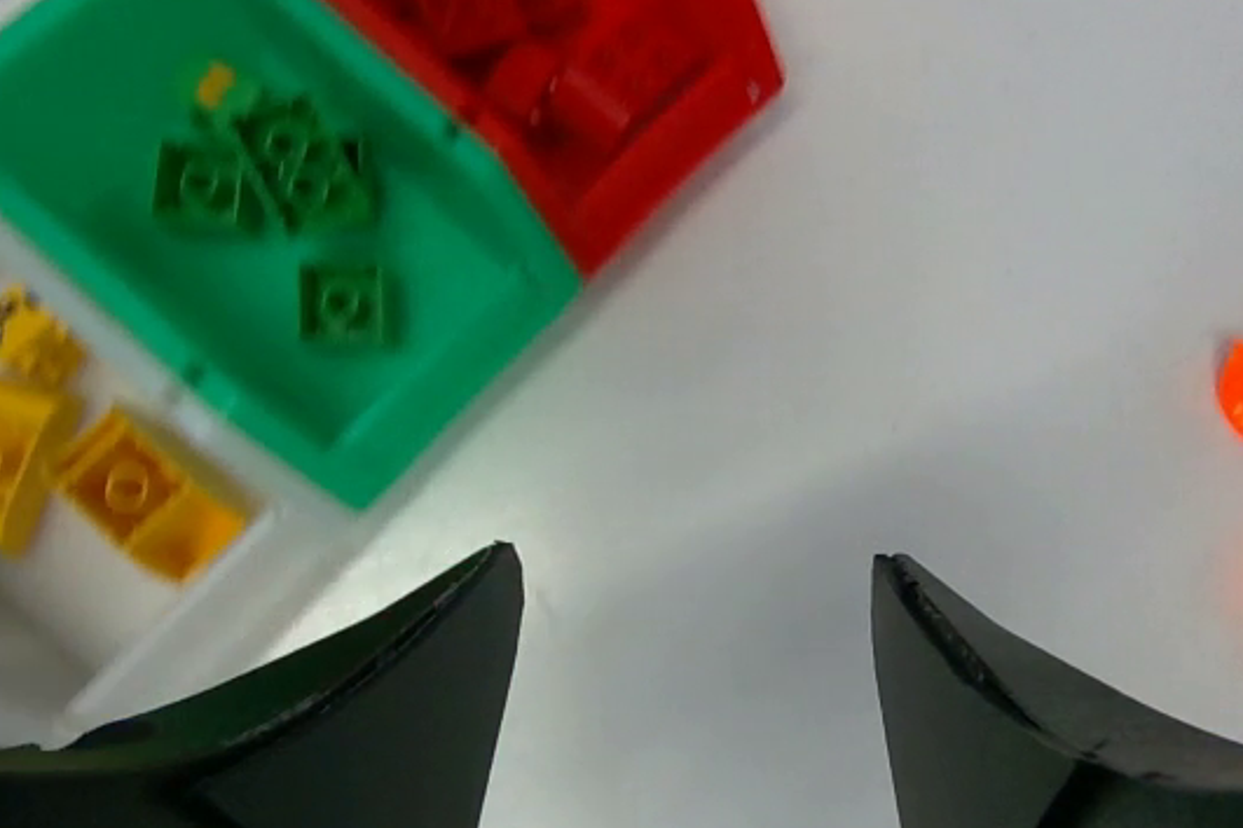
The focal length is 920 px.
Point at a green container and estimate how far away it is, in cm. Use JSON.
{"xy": [85, 78], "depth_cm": 31.0}
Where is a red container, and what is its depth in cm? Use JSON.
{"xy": [584, 24], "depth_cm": 37.4}
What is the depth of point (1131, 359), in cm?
41.2
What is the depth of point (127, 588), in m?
0.341
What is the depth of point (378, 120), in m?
0.336
